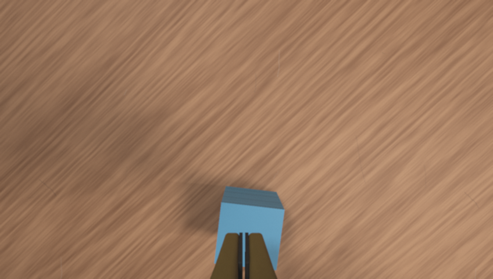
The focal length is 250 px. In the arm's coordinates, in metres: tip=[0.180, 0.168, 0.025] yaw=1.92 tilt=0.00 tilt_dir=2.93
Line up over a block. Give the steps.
Block: at (252, 218)
Where the gripper would land: (243, 215)
Gap right in the picture: about 0.006 m
Gap up in the picture: about -0.002 m
Picture right, in the arm's axes = (cos(yaw), sin(yaw)) = (cos(1.92), sin(1.92)) = (-0.342, 0.940)
Picture up, in the arm's axes = (-sin(yaw), cos(yaw)) = (-0.940, -0.342)
Move = gap right * picture right + gap up * picture up = 0.006 * (-0.342, 0.940) + (-0.002) * (-0.940, -0.342) = (0.000, 0.006) m
Target = tip + move = (0.180, 0.168) + (0.000, 0.006) = (0.180, 0.174) m
Distance to move = sqrt(0.000^2 + 0.006^2) = 0.006 m
Lined up before the move (within 0.02 m)? 0.006 < 0.02, so yes
